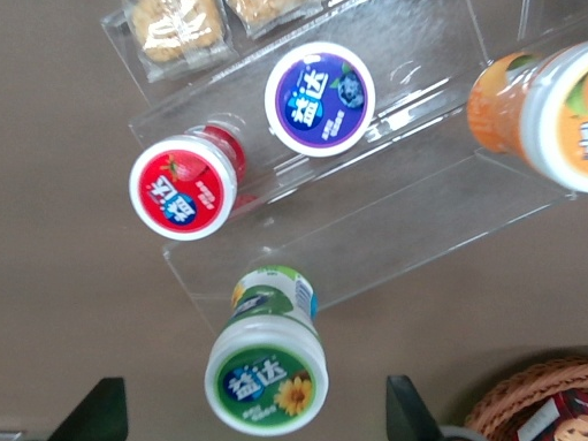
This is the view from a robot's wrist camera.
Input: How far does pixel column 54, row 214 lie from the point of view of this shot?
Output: ~415 mm
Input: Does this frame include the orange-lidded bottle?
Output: yes
